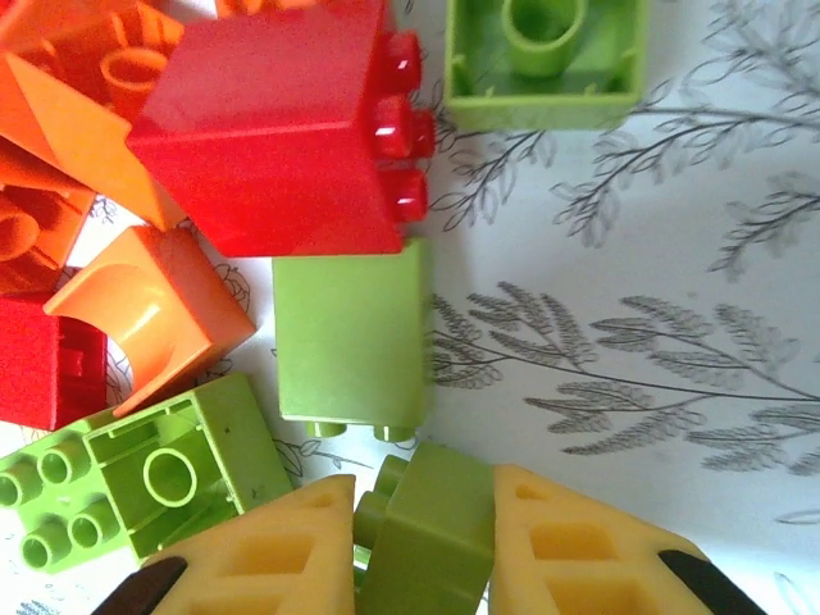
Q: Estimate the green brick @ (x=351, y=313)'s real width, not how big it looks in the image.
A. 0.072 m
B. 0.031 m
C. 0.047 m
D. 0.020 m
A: B
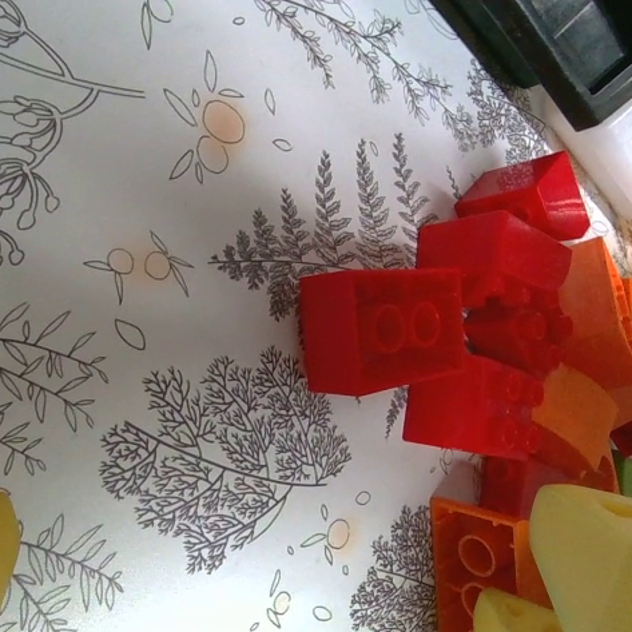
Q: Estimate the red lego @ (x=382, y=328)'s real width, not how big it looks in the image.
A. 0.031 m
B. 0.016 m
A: A
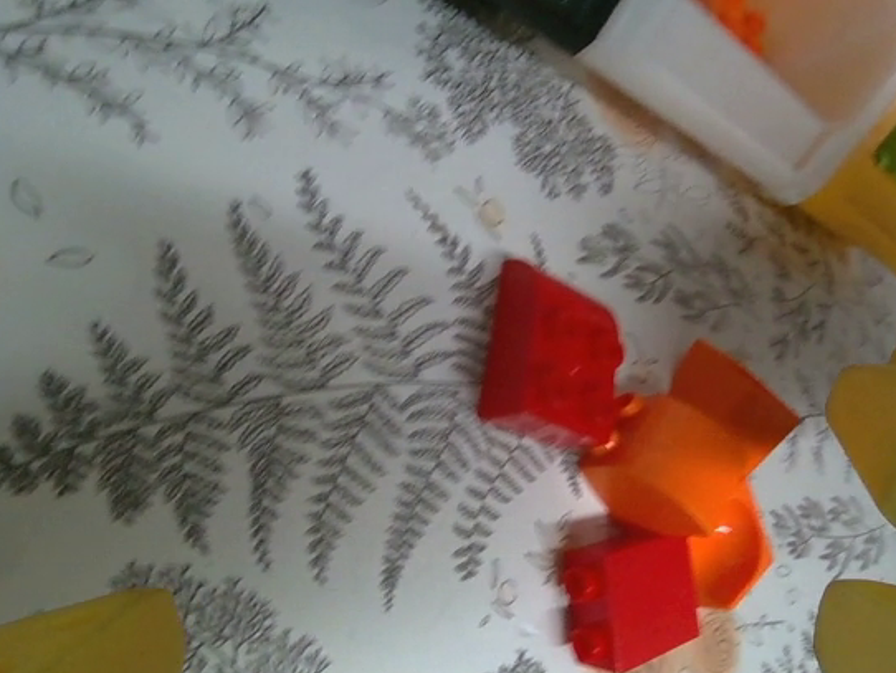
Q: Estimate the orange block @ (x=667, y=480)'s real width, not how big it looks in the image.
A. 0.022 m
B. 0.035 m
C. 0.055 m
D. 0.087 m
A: B
